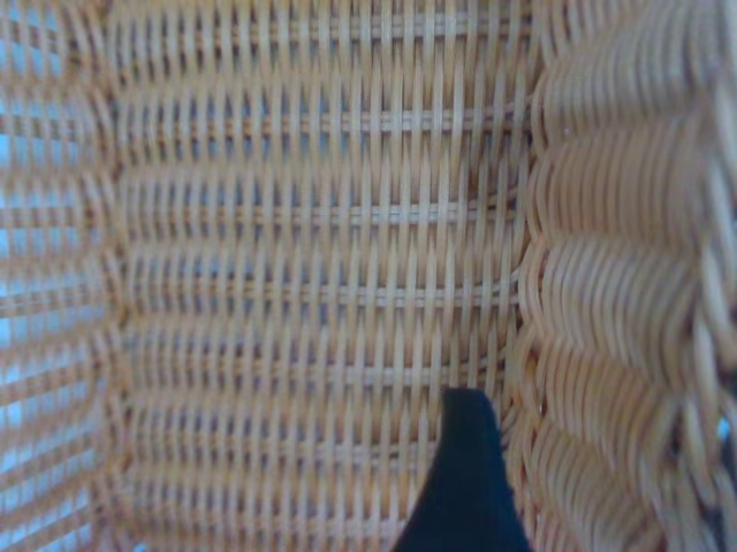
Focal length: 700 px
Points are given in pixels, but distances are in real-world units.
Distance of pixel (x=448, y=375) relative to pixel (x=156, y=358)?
Around 9.2 cm
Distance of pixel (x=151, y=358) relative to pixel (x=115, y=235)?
Around 4.0 cm
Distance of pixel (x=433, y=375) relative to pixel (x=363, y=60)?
Around 9.2 cm
